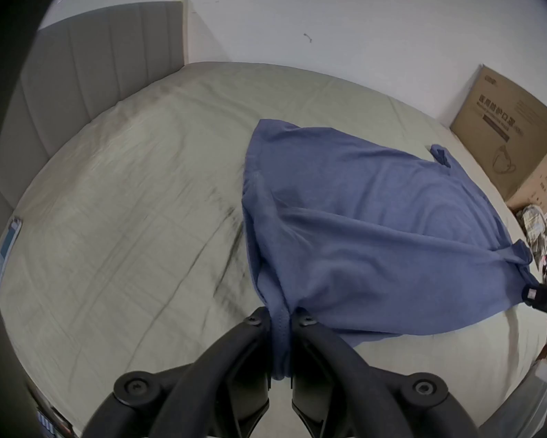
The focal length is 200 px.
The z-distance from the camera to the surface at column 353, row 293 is 16.2 centimetres.
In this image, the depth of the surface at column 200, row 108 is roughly 35.8 centimetres.
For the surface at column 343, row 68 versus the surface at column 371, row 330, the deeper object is the surface at column 343, row 68.
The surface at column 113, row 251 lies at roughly 16.4 centimetres from the camera.
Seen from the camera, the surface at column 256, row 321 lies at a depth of 8.5 centimetres.
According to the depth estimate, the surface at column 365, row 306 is 15.9 centimetres from the camera.
